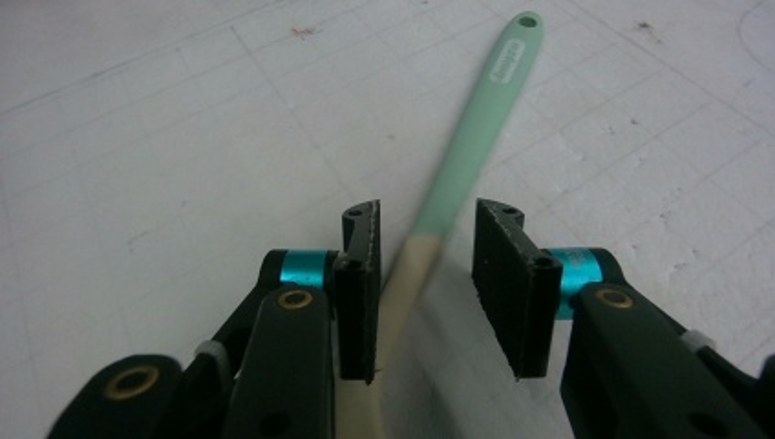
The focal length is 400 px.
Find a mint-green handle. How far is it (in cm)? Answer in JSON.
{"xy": [514, 50], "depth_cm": 14.8}
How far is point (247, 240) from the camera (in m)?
0.119
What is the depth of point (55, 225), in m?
0.125
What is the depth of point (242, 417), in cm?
4.6
